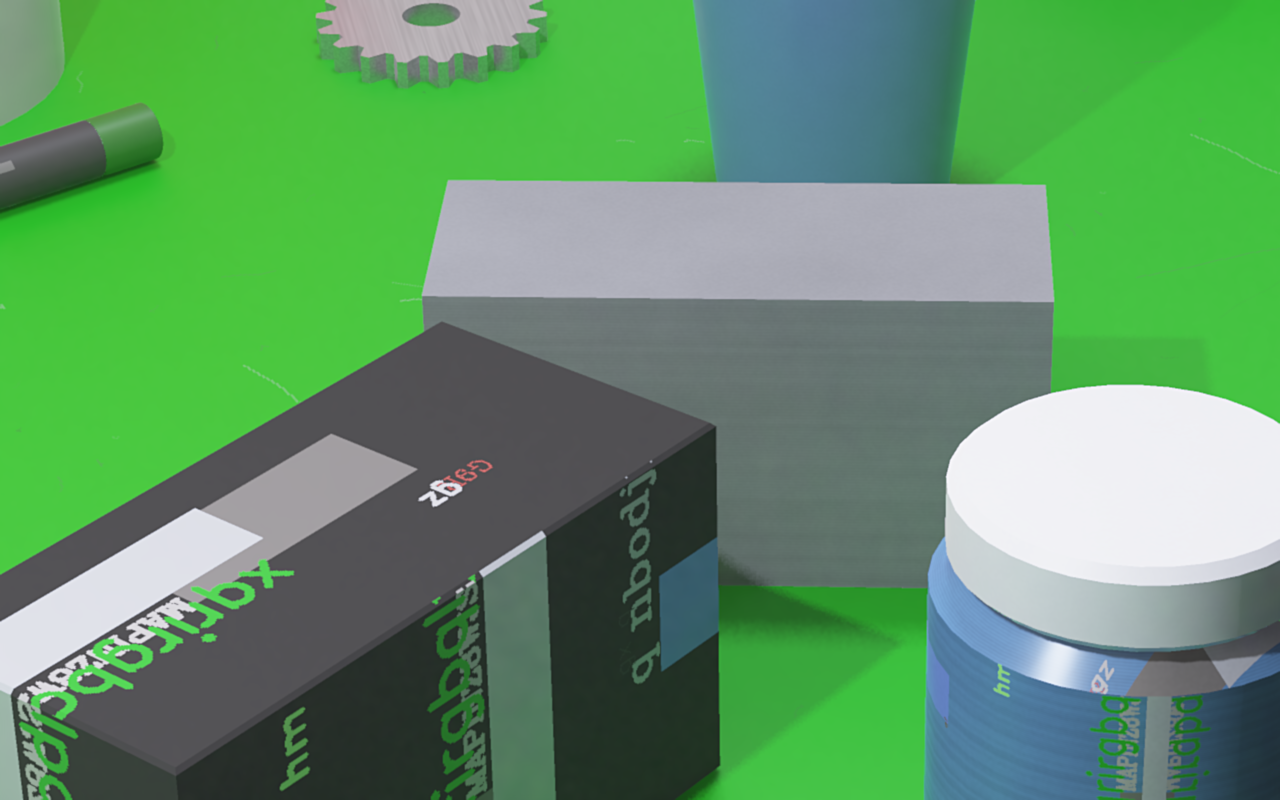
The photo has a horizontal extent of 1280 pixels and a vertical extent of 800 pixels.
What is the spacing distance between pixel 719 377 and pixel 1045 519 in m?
0.169

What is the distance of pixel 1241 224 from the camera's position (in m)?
0.904

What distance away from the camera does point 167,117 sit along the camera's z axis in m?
0.967

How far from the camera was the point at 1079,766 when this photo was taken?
589mm

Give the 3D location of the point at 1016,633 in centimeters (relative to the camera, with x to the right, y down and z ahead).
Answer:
(5.7, 3.5, 58.9)

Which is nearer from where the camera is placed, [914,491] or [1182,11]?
[914,491]

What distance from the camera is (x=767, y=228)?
2.510ft

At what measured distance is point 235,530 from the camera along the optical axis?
2.135 feet

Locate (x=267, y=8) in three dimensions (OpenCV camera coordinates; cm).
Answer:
(-9.8, -10.3, 102.5)

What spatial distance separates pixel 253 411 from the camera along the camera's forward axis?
0.836 metres

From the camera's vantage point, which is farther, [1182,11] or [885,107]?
[1182,11]

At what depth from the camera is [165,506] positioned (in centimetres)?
65.8

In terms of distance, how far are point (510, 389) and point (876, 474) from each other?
0.317ft

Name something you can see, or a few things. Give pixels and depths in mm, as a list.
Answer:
- gear [430, 38]: 988 mm

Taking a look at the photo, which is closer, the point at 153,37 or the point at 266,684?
the point at 266,684

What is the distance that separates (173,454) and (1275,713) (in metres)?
0.305

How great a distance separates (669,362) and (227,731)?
6.84 inches

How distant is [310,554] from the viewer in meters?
0.644
